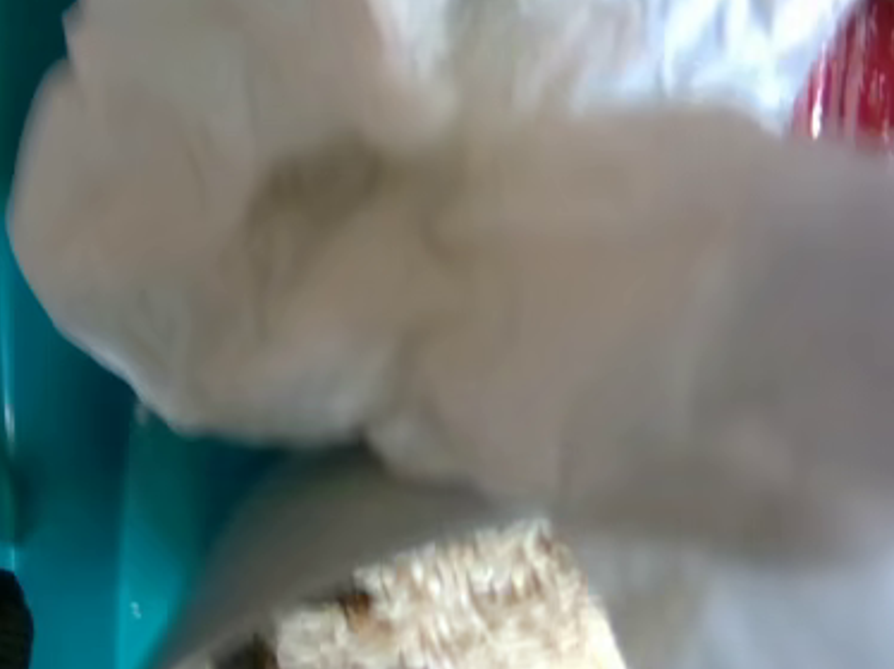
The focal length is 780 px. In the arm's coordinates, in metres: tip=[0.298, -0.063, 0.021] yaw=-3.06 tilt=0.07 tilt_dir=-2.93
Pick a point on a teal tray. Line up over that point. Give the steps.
Teal tray: pixel (111, 493)
Where the gripper would land: (349, 565)
Gap right in the picture: about -0.035 m
Gap up in the picture: about 0.000 m
Picture right, in the arm's axes = (cos(yaw), sin(yaw)) = (cos(-3.06), sin(-3.06)) = (-0.997, -0.082)
Picture up, in the arm's axes = (-sin(yaw), cos(yaw)) = (0.082, -0.997)
Move = gap right * picture right + gap up * picture up = -0.035 * (-0.997, -0.082) + 0.000 * (0.082, -0.997) = (0.035, 0.003) m
New position = tip + move = (0.298, -0.063) + (0.035, 0.003) = (0.333, -0.060) m
Distance to move = sqrt(0.035^2 + 0.003^2) = 0.035 m
Lined up before the move (within 0.02 m)? 0.035 >= 0.02, so no
